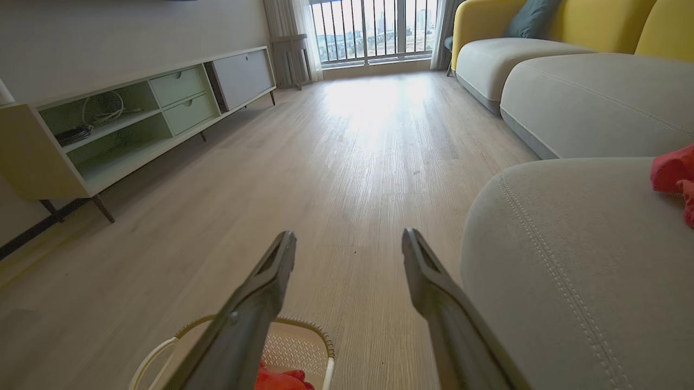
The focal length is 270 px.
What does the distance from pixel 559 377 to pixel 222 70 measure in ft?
6.861

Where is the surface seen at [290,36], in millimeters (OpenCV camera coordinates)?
(-646, -1850, 3112)

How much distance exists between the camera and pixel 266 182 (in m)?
1.258

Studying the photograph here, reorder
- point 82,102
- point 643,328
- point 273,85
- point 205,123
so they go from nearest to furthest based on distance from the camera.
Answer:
point 643,328
point 82,102
point 205,123
point 273,85

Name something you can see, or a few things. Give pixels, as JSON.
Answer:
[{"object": "red garment", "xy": [671, 173]}]

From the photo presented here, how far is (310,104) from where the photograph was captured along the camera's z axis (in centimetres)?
249.8

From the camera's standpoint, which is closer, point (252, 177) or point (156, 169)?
point (252, 177)

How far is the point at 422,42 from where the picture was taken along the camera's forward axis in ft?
11.314

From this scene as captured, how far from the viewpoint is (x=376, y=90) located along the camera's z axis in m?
2.657

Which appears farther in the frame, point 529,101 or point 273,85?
point 273,85

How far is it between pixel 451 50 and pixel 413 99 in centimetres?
127.7

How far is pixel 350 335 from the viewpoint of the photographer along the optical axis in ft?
1.913

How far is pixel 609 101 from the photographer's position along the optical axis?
697 millimetres

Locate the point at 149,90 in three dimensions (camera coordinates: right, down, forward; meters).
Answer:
(-0.957, -0.509, 1.280)

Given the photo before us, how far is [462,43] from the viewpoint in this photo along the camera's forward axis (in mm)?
2451

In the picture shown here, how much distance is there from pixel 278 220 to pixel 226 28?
2.294m

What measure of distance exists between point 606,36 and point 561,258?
1.774 metres

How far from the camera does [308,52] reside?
3.367m
